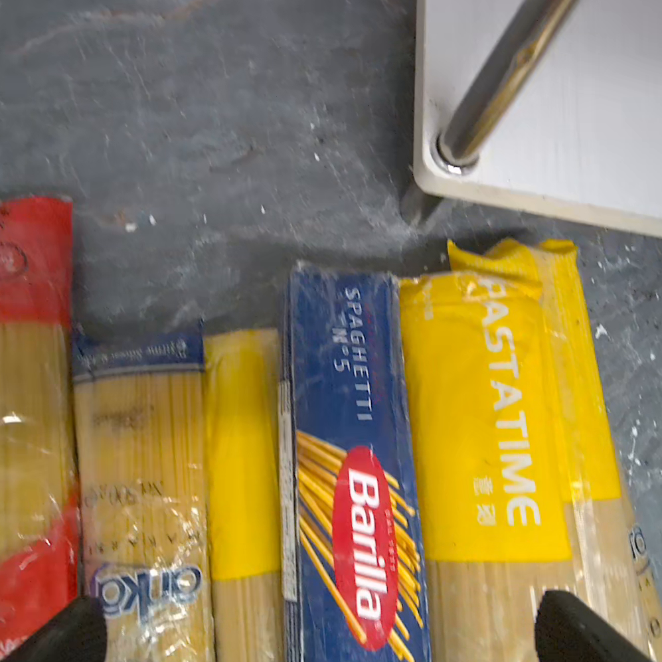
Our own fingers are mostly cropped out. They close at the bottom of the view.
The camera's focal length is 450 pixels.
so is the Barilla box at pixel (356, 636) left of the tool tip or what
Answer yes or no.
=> no
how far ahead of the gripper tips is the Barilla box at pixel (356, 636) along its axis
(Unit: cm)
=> 6.7 cm
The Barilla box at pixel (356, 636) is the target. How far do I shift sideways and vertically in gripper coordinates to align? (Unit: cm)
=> 1.6 cm right; 10.1 cm down
